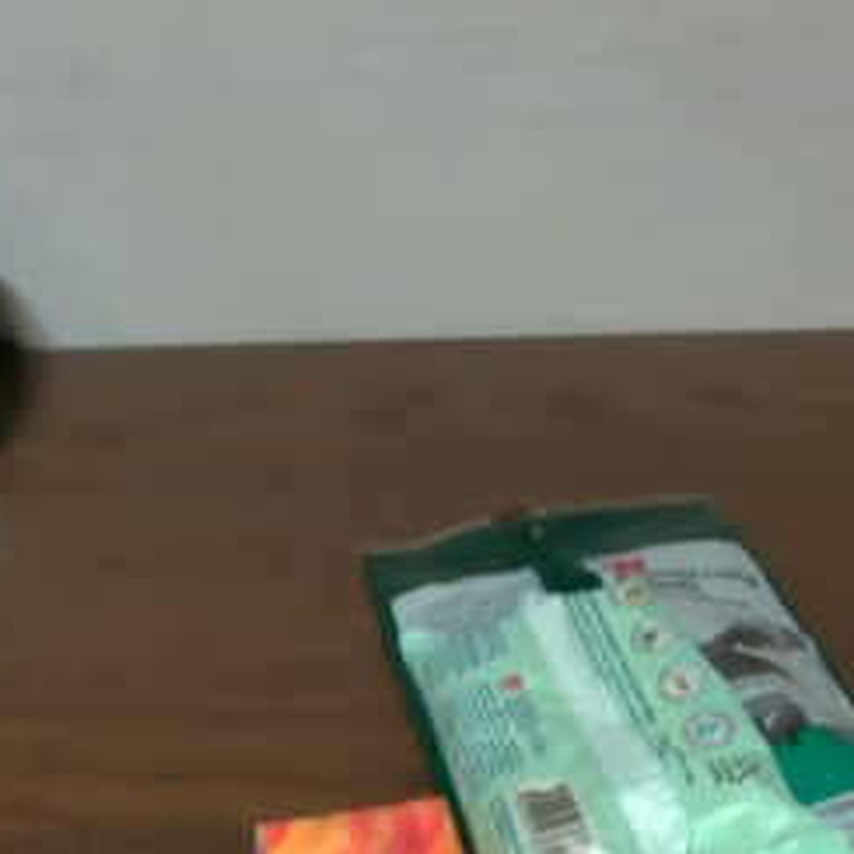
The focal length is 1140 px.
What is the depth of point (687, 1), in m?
0.529
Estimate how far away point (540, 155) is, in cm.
56.8
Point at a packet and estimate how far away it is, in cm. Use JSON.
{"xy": [635, 820], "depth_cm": 25.9}
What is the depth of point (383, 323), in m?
0.618
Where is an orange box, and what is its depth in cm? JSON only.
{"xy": [393, 838], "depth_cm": 28.1}
